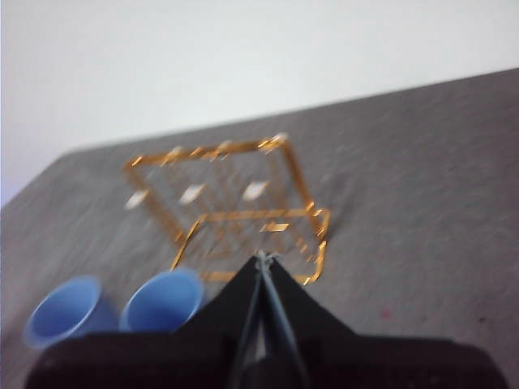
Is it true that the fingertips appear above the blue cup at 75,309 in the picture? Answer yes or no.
Yes.
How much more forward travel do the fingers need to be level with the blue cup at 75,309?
Around 24.5 centimetres to go.
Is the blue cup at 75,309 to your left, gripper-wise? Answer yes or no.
yes
